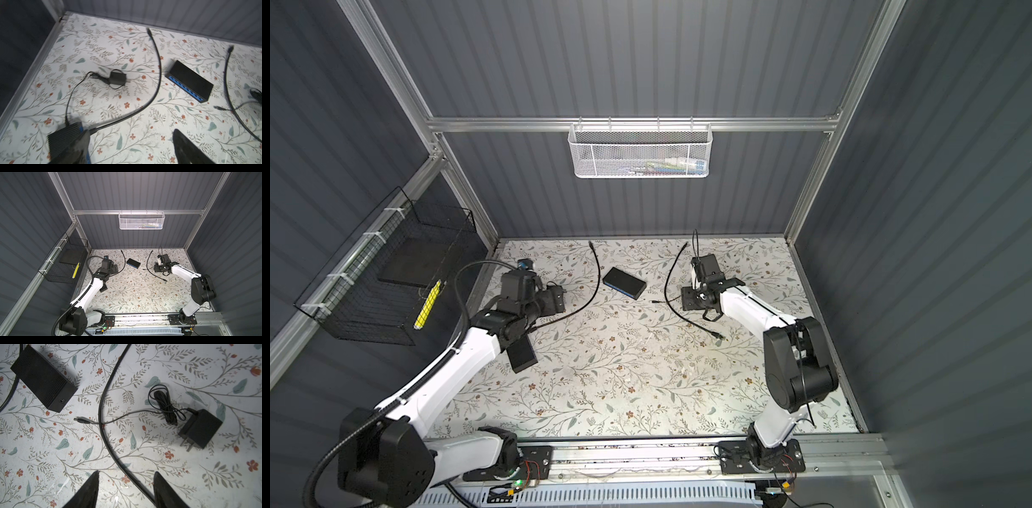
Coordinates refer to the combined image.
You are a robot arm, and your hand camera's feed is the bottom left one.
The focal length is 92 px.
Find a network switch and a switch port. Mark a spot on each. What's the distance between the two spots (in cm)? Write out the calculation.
Network switch: at (42, 377), depth ≈ 19.1 cm
Switch port: at (61, 400), depth ≈ 19.5 cm
Difference across the image ≈ 5.8 cm
Depth difference = 19.5 - 19.1 = 0.4 cm
Total distance = sqrt(difference across the image^2 + depth difference^2) = sqrt(5.8^2 + 0.4^2) = 5.8 cm
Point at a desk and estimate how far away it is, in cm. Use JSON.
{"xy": [42, 457], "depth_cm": 20.4}
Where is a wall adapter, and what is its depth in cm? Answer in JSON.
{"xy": [201, 429], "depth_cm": 14.0}
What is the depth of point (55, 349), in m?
0.23
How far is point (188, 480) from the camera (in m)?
0.16
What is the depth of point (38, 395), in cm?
18.8
